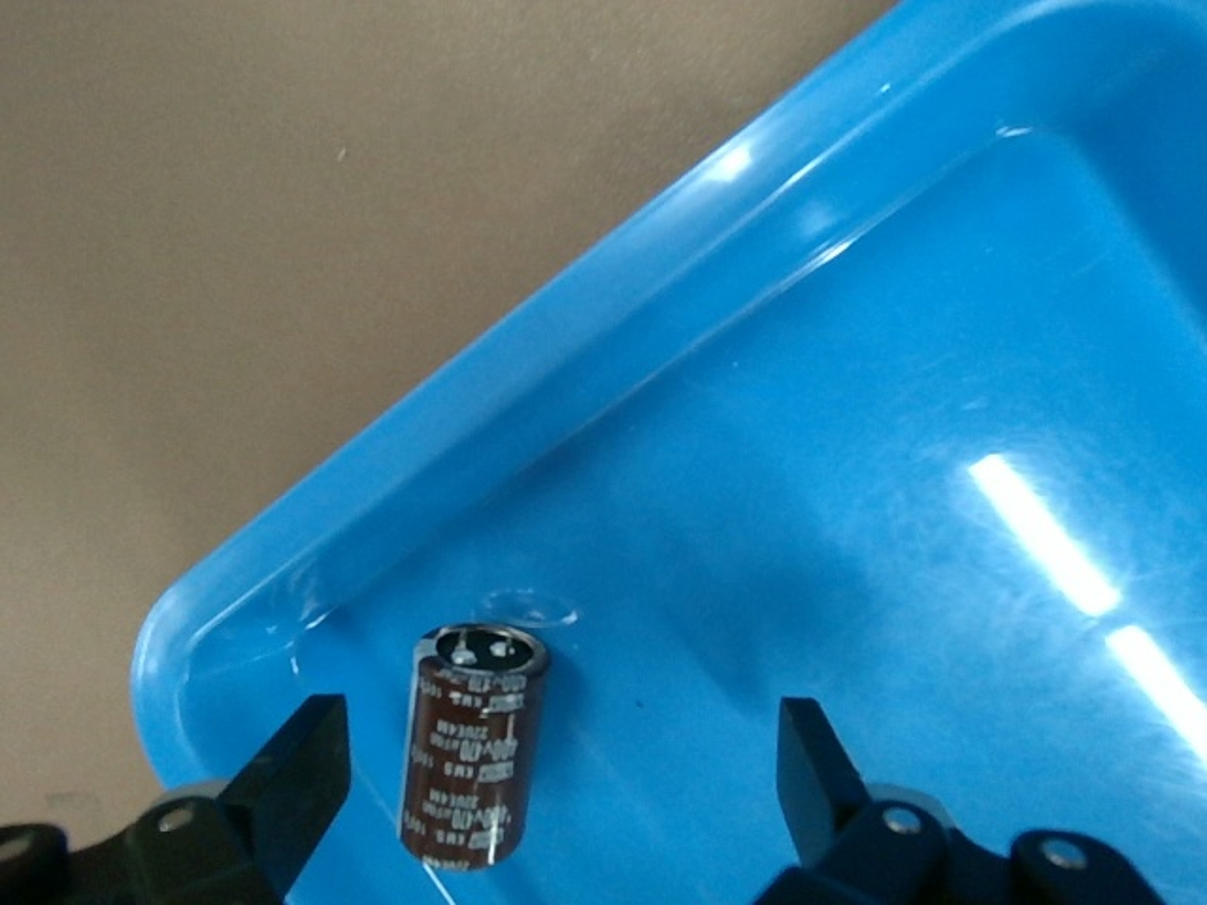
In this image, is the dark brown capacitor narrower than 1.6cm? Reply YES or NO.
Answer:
NO
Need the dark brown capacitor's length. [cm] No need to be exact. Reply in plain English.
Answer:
Somewhere around 5cm.
